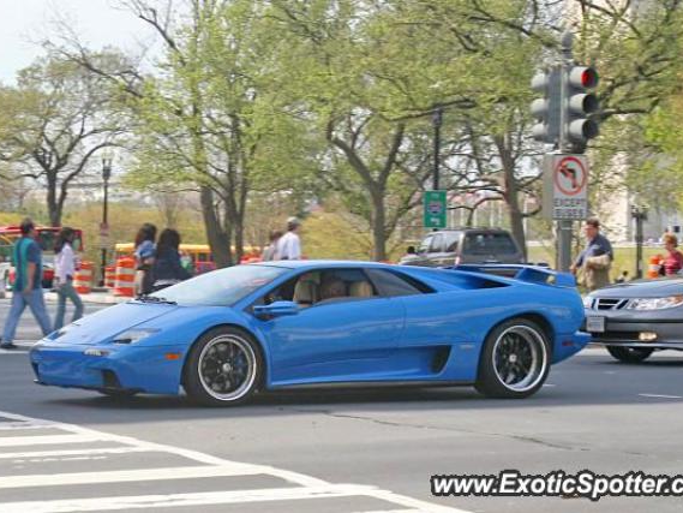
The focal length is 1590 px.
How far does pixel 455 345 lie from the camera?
13854 mm

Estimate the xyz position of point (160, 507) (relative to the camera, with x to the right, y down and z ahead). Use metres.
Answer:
(-0.92, 1.28, 8.08)

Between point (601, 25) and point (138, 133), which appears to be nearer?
point (601, 25)

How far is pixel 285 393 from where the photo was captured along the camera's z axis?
1429 cm

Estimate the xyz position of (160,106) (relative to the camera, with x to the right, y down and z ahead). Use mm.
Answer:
(-6303, -5218, 55255)

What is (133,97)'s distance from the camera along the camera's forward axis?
6039 cm

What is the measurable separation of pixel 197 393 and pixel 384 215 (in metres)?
45.8

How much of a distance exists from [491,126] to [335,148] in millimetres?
19393

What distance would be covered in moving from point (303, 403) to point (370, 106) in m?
28.9

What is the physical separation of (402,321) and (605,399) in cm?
214

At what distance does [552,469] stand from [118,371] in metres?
4.20

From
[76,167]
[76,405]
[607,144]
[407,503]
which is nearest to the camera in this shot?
[407,503]

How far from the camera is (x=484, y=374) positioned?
14.0 m

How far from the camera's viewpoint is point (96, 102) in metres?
75.1

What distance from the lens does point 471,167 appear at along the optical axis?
56.3 metres

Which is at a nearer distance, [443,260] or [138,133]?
[443,260]

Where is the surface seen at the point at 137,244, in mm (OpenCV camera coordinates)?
(-2853, -168, 22220)

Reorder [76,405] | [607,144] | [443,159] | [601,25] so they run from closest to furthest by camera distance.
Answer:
[76,405] → [601,25] → [607,144] → [443,159]

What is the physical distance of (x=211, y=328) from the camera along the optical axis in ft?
42.1

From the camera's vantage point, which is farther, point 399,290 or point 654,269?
point 654,269

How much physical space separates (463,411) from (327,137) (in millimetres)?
40653

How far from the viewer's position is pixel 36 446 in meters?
10.5

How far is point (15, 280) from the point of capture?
70.1 feet
